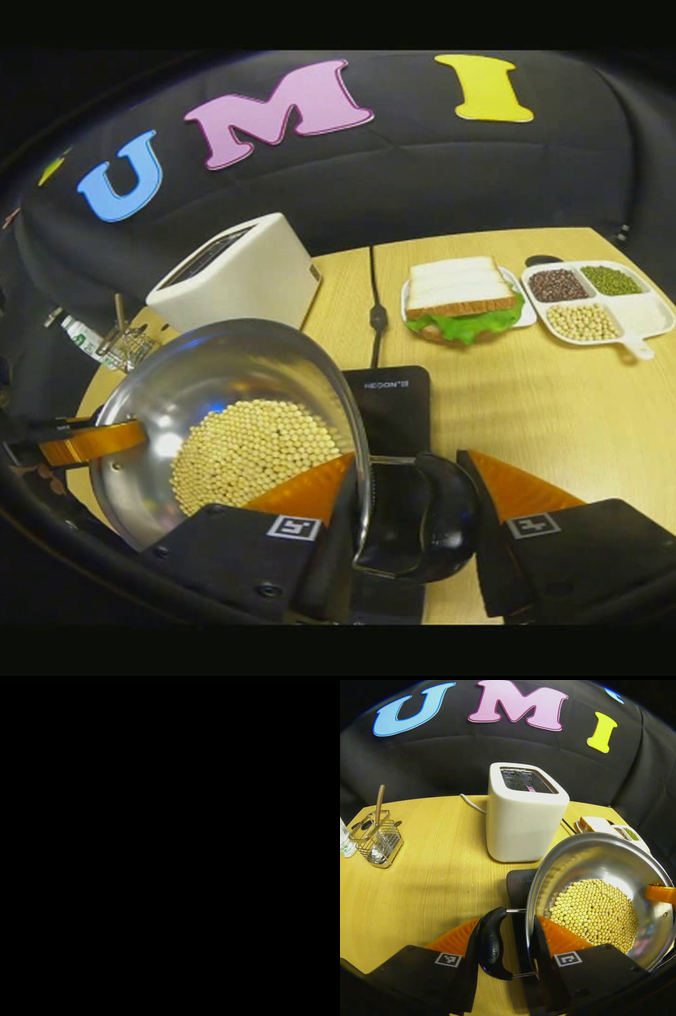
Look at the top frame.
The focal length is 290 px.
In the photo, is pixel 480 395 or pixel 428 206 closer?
pixel 480 395

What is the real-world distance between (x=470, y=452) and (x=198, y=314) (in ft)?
0.919

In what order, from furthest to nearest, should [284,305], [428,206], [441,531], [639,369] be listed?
[428,206], [284,305], [639,369], [441,531]

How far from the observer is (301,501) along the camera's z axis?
0.294 ft

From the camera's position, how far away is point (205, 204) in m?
0.568

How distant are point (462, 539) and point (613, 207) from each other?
0.776 meters

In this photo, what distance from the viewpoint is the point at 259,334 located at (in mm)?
201

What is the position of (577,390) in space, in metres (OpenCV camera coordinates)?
(0.191, 0.045, 0.165)

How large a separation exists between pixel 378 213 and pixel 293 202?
19.0cm

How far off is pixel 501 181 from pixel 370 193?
0.269 metres

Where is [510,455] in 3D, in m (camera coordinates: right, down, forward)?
(0.118, 0.095, 0.158)

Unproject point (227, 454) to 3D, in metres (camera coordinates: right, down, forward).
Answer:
(-0.099, 0.103, 0.203)

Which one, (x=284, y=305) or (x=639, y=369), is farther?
(x=284, y=305)

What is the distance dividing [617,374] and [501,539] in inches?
8.83

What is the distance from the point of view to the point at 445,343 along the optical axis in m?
0.256

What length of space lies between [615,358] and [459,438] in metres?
0.176

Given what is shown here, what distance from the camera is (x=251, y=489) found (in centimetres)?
17.2

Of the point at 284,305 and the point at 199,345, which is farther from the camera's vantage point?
the point at 284,305

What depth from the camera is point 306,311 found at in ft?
1.277

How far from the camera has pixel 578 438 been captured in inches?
5.47

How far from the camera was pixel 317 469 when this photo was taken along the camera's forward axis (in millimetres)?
120

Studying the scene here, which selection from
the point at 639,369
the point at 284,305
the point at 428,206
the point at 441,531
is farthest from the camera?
the point at 428,206

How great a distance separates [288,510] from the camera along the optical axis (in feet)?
0.269
